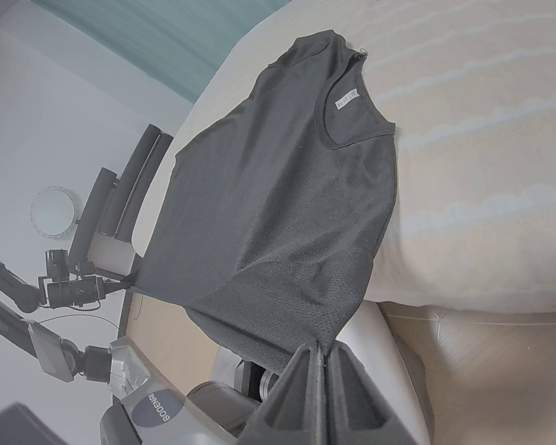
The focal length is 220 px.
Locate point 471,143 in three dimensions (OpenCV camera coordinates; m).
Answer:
(0.146, -0.064, 0.125)

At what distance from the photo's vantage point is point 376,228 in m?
0.149

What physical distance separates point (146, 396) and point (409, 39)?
603mm

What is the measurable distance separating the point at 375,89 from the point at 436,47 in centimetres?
9.6

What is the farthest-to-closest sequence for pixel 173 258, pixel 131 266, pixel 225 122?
pixel 131 266 → pixel 225 122 → pixel 173 258

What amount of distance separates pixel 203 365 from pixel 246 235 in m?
1.021

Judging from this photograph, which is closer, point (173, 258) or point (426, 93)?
point (426, 93)

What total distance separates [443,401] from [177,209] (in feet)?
2.423

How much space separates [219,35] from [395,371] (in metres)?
2.416

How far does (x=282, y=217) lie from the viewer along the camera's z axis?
8.78 inches

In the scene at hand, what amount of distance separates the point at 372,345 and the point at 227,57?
1.519 metres

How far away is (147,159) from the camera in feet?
6.994

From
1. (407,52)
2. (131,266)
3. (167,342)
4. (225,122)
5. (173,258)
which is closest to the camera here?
(407,52)

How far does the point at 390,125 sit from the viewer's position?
182 mm

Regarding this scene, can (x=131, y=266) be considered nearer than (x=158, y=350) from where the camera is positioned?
No

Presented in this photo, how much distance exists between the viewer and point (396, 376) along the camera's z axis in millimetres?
244

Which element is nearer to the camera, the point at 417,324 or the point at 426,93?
the point at 426,93

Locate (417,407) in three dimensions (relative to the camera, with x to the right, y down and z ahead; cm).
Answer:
(18.7, 26.8, 21.6)

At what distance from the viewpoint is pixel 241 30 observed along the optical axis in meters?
1.534

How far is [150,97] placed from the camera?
7.009ft

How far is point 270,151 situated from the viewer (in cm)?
29.0

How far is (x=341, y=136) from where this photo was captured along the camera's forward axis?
0.715 ft

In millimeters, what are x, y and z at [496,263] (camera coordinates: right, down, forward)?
(142, 27, 101)
